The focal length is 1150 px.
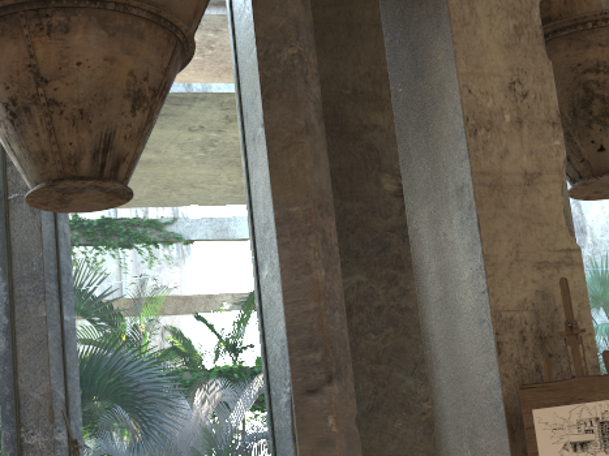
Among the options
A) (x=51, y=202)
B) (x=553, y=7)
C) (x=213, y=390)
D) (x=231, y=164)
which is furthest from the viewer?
(x=231, y=164)

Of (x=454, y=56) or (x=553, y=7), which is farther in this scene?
(x=553, y=7)

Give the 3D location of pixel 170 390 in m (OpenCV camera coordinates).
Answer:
(-4.67, 5.68, 39.95)

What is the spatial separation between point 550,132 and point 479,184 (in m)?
0.59

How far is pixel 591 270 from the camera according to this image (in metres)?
53.4

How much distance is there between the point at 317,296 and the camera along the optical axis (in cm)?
762

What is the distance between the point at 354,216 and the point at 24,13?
10.8 feet

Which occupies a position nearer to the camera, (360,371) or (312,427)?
(312,427)

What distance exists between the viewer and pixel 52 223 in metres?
11.6

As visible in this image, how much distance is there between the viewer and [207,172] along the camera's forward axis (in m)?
51.8

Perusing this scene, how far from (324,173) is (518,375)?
2372mm

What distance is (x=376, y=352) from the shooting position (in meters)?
9.98

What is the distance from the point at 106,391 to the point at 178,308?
1140cm

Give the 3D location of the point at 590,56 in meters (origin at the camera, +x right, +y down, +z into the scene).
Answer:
(2.45, -1.47, 9.83)

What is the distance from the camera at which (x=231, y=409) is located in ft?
141

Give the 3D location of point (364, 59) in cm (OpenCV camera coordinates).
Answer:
(56, -154, 1059)

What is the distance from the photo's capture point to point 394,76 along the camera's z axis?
7.72 metres

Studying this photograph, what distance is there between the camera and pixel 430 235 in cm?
715

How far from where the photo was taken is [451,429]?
6908 millimetres

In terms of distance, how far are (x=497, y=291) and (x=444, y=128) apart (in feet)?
3.68

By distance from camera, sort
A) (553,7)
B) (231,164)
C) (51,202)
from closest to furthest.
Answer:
(51,202) < (553,7) < (231,164)

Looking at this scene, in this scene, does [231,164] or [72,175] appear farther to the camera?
[231,164]

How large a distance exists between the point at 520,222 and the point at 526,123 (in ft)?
2.02
